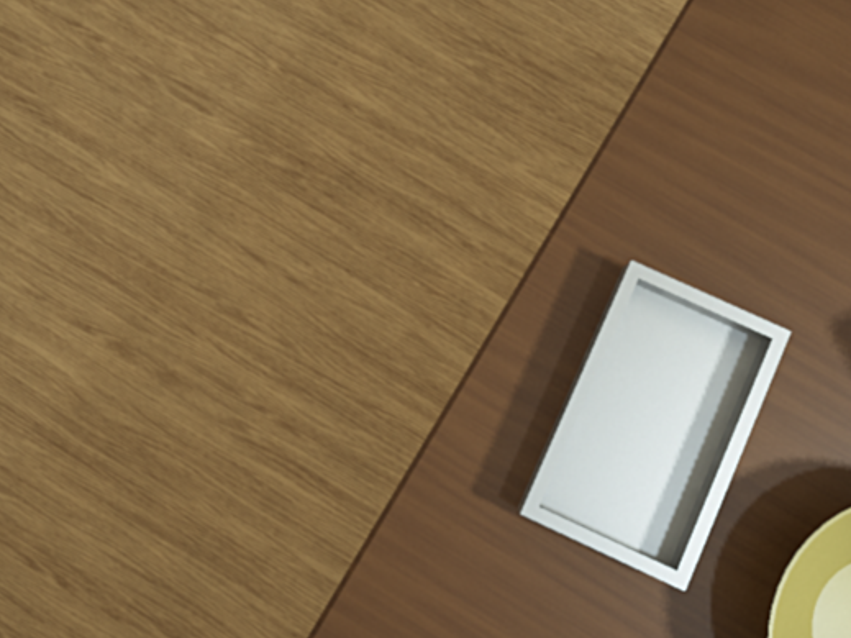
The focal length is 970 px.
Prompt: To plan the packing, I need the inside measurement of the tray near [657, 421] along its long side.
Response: 81 mm.

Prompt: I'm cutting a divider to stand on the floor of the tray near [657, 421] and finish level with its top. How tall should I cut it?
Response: 12 mm.

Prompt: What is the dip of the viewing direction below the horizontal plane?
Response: 84 deg.

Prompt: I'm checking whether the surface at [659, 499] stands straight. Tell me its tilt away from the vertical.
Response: 90 deg.

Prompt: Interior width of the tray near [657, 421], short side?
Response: 48 mm.

